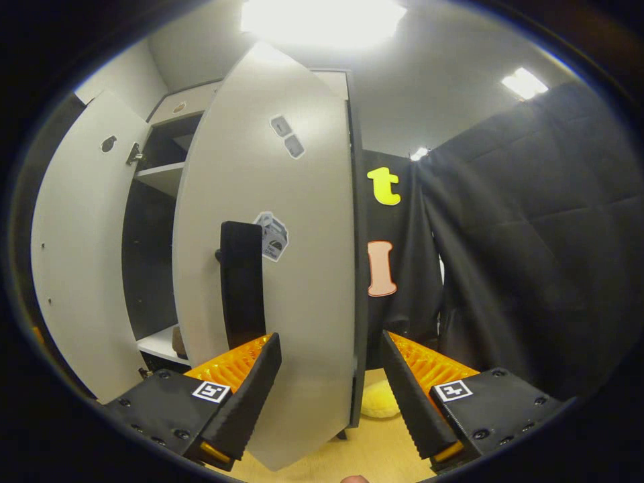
**What's the depth to the spot at [431, 160]?
[A] 1.093 metres
[B] 2.427 metres
[C] 0.734 metres
[D] 1.629 metres**
[A] 1.093 metres

**Please compare the spot at [418, 134] and the spot at [479, 239] and say which is nearer to the camera.
[A] the spot at [479, 239]
[B] the spot at [418, 134]**
[A] the spot at [479, 239]

**Would you say the spot at [485, 241] lies more than 0.45 metres from where the camera is?
[A] No
[B] Yes**
[B] Yes

**Give me the depth of the spot at [464, 217].
[A] 1.387 metres
[B] 0.849 metres**
[B] 0.849 metres

**What's the distance from my viewpoint to the spot at [382, 123]?
[A] 5.516 metres
[B] 2.522 metres
[C] 1.153 metres
[D] 12.065 metres**
[C] 1.153 metres

**Q: distance between the spot at [431, 160] and the spot at [479, 239]?
[A] 0.647 metres
[B] 1.346 metres**
[A] 0.647 metres

**How far off is the spot at [352, 96] from whoever took this picture?
[A] 0.611 metres
[B] 0.359 metres
[C] 1.042 metres**
[B] 0.359 metres

**Determine the distance from the spot at [382, 123] to the spot at [485, 241].
[A] 1.723 metres
[B] 1.013 metres
[C] 0.596 metres
[D] 2.930 metres**
[B] 1.013 metres

